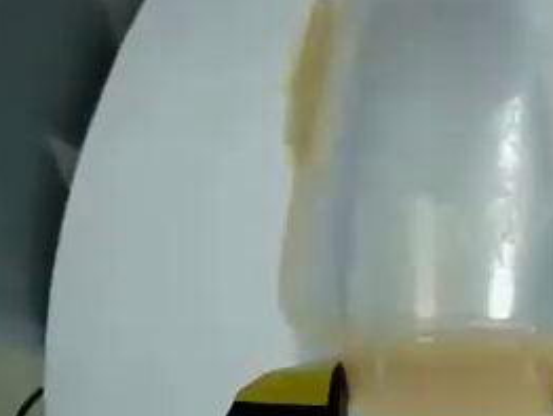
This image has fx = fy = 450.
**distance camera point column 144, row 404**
Around 22 cm.

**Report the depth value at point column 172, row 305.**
Around 23 cm.

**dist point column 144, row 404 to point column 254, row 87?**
Around 19 cm.

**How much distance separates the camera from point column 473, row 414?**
Around 11 cm.

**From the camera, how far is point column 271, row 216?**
Around 23 cm.

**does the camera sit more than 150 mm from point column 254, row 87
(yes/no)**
Yes.

